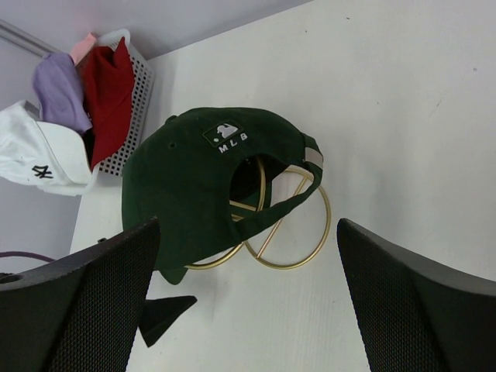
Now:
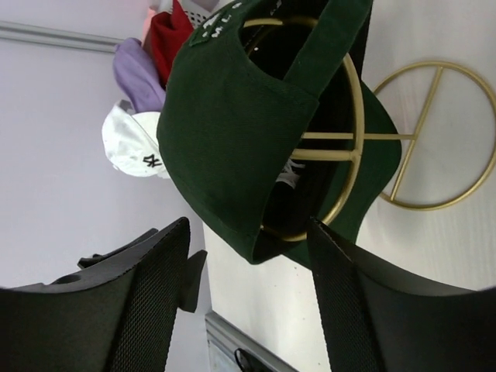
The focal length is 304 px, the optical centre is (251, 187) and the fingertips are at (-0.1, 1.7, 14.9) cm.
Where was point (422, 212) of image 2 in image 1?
[276, 270]
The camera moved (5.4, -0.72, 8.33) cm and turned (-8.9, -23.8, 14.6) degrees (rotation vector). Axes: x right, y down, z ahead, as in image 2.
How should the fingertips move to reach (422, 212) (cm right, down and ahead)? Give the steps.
Same point in image 1: (276, 270)
Lens distortion: small, but there's too little parallax to triangulate reliably
Depth by eye: about 30.0 cm
Right of the camera: about 17.1 cm
Down from the camera: about 2.5 cm
Offset = (right, down, depth) - fingertips = (17.1, 2.5, 30.0) - (-0.1, 1.7, 14.9) = (17.2, 0.8, 15.1) cm
If I closed now, would that point be between the fingertips? no
